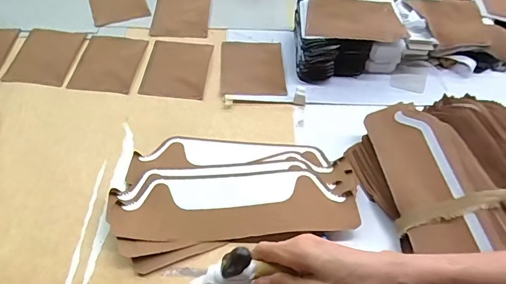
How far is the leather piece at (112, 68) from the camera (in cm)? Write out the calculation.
Edges: (67, 87), (147, 41)
True span ≈ 21.4 cm
Apparent span = sqrt((147 - 67)^2 + (87 - 41)^2) = 92 px
Focal length ≈ 390 px
Distance = focal length * true span / apparent span = 390 * 21.4 / 92 = 90.7 cm
